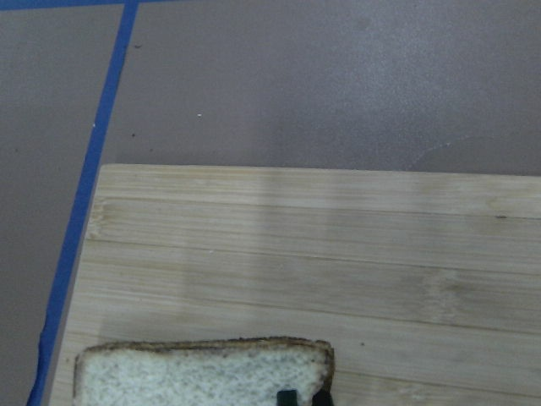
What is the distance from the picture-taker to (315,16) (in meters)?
0.229

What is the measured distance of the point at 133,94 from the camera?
0.239 metres

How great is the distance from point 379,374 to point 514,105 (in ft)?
0.475

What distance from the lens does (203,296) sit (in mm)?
180

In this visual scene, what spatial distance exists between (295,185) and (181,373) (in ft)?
0.307

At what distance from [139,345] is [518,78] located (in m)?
0.217

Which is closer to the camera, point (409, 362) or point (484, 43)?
point (409, 362)

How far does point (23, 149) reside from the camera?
9.61 inches

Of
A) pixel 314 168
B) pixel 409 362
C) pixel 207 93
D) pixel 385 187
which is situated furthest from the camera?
pixel 207 93

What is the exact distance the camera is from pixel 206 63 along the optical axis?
235 mm

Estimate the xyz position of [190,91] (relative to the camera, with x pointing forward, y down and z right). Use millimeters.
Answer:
(232, -65, -48)

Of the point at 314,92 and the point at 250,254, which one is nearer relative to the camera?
the point at 250,254

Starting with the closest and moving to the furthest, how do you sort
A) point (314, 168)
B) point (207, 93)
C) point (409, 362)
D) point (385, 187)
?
point (409, 362), point (385, 187), point (314, 168), point (207, 93)

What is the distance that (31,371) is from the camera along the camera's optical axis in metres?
0.203

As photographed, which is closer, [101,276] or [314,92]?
[101,276]

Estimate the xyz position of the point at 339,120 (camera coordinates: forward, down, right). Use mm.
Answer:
(208, -43, 36)

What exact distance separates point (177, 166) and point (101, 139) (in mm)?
67

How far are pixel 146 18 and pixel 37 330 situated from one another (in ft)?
0.651

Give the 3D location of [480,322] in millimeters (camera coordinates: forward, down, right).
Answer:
(155, 48, 83)

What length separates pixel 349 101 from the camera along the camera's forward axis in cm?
21.0

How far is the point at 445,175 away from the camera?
0.174 metres

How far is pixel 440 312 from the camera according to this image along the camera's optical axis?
0.520 ft

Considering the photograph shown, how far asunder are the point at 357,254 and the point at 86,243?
0.135 metres
